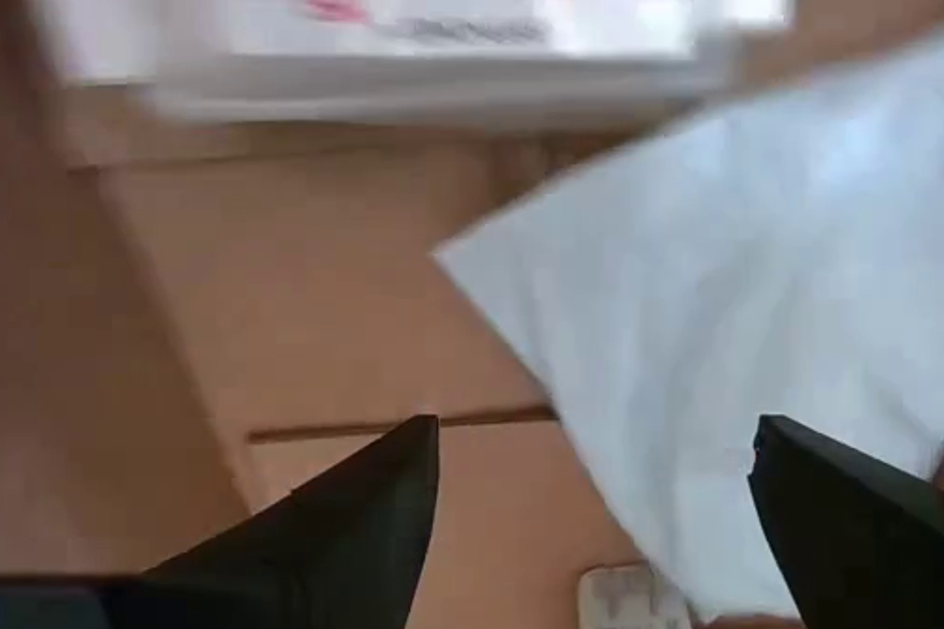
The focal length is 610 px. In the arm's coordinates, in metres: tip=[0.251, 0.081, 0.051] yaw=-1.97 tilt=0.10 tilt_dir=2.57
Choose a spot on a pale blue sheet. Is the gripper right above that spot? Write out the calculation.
Pale blue sheet: at (806, 318)
Spot straight below the gripper: (584, 307)
Error right in the image ≈ 0.062 m
Error up in the image ≈ -0.005 m
Image right, in the arm's axes = (cos(yaw), sin(yaw)) = (cos(-1.97), sin(-1.97)) = (-0.389, -0.921)
Image up, in the arm's axes = (-sin(yaw), cos(yaw)) = (0.921, -0.389)
Move = error right × image right + error up × image up = 0.062 × (-0.389, -0.921) + (-0.005) × (0.921, -0.389) = (-0.029, -0.055) m
New position = tip + move = (0.251, 0.081) + (-0.029, -0.055) = (0.222, 0.026) m
Length of the move = √((-0.029)² + (-0.055)²) = 0.062 m
Lined up (within 0.02 m)? 0.062 ≥ 0.02, so no
